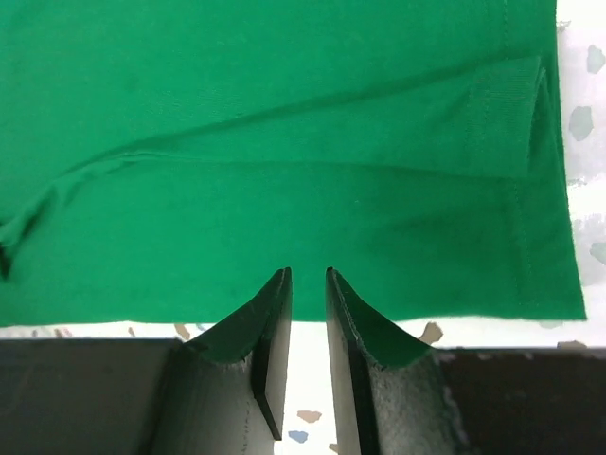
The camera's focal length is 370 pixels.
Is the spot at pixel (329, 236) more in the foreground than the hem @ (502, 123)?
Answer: No
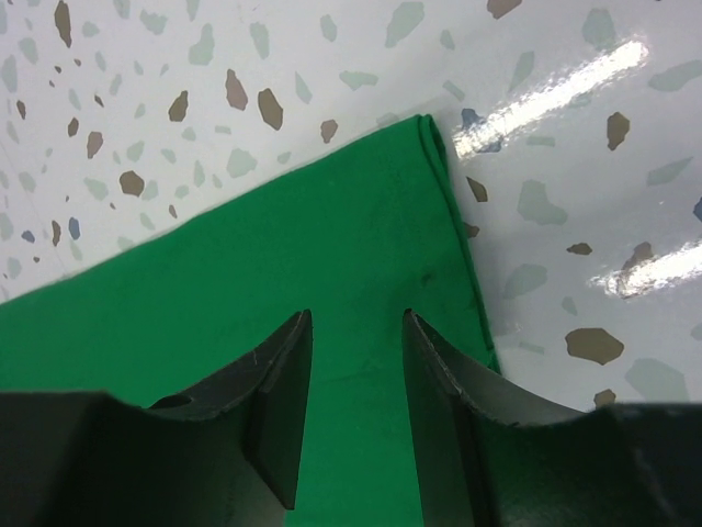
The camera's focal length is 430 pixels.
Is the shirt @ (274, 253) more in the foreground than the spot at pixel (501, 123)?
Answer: No
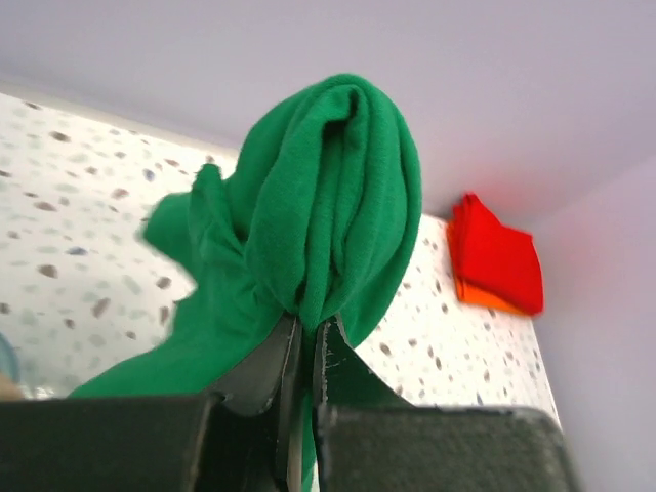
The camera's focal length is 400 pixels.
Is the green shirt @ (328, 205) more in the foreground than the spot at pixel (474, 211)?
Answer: Yes
